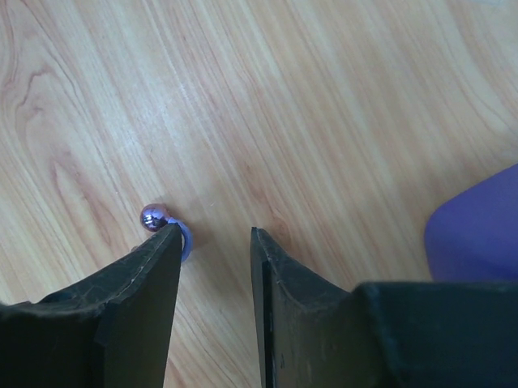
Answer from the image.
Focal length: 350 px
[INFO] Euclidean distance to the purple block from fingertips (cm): 9.9
